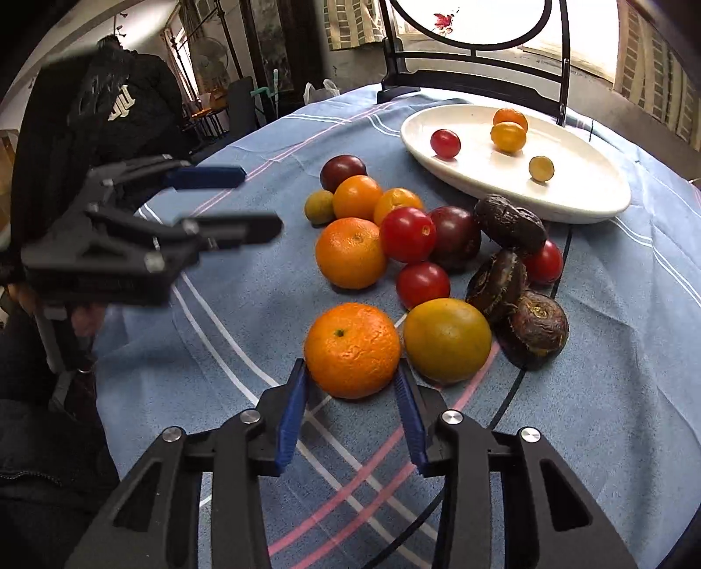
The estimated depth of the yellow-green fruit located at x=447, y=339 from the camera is 10.0 cm.
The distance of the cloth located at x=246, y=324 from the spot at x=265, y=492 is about 10.0 cm.
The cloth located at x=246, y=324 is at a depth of 15.9 cm.
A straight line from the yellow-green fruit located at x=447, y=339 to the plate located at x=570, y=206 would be 13.6 cm long.
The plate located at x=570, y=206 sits 12.9 cm from the camera.
